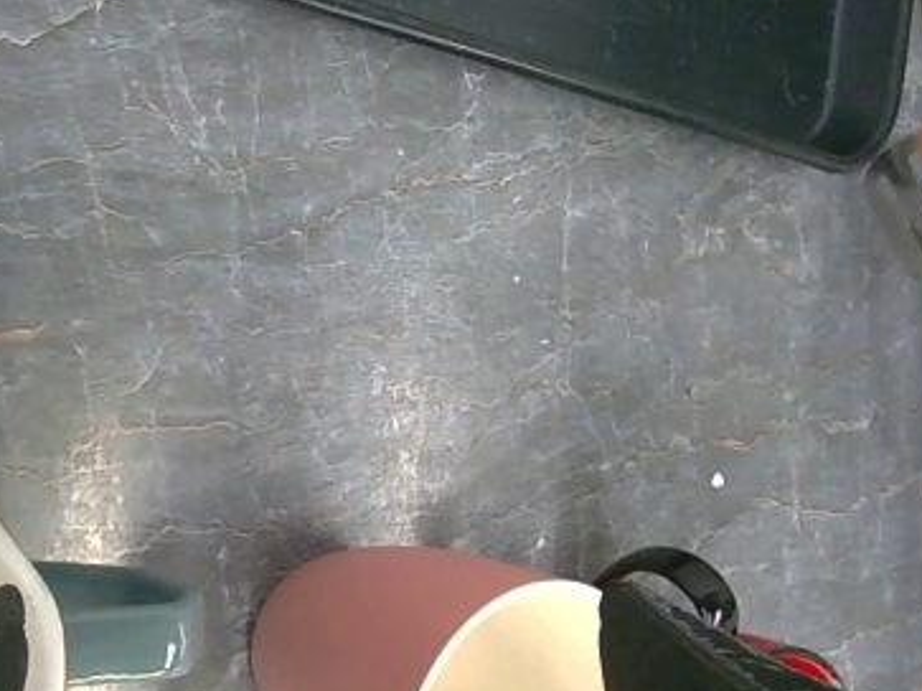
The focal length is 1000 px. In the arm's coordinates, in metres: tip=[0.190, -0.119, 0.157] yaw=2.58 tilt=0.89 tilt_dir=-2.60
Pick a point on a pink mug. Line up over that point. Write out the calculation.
Pink mug: at (427, 677)
Where the gripper would land: (49, 507)
Gap right in the picture ≈ 0.057 m
Gap up in the picture ≈ -0.030 m
Picture right, in the arm's axes = (cos(yaw), sin(yaw)) = (cos(2.58), sin(2.58)) = (-0.846, 0.533)
Picture up, in the arm's axes = (-sin(yaw), cos(yaw)) = (-0.533, -0.846)
Move = gap right · picture right + gap up · picture up = 0.057 · (-0.846, 0.533) + (-0.030) · (-0.533, -0.846) = (-0.032, 0.056) m
Target = tip + move = (0.190, -0.119) + (-0.032, 0.056) = (0.158, -0.063) m
Distance to move = √((-0.032)² + 0.056²) = 0.064 m
Lined up before the move (within 0.02 m)? 0.064 ≥ 0.02, so no
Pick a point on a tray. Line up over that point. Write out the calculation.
Tray: at (732, 3)
Where the gripper would land: (49, 507)
Gap right in the picture ≈ 0.271 m
Gap up in the picture ≈ 0.185 m
Picture right, in the arm's axes = (cos(yaw), sin(yaw)) = (cos(2.58), sin(2.58)) = (-0.846, 0.533)
Picture up, in the arm's axes = (-sin(yaw), cos(yaw)) = (-0.533, -0.846)
Move = gap right · picture right + gap up · picture up = 0.271 · (-0.846, 0.533) + 0.185 · (-0.533, -0.846) = (-0.328, -0.012) m
Target = tip + move = (0.190, -0.119) + (-0.328, -0.012) = (-0.138, -0.131) m
Distance to move = √((-0.328)² + (-0.012)²) = 0.328 m
Lined up before the move (within 0.02 m)? 0.328 ≥ 0.02, so no
